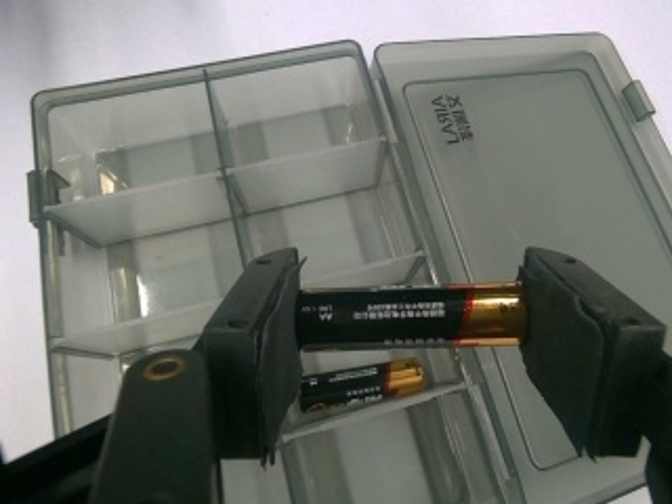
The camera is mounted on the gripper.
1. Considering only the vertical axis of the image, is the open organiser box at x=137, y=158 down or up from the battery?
Up.
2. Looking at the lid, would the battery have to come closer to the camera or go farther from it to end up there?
Farther.
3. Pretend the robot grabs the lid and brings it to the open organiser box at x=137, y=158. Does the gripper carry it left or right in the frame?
Left.
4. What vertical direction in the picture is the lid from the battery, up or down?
Up.
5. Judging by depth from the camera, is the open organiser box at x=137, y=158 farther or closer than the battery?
Farther.
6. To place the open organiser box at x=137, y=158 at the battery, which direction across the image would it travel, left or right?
Right.
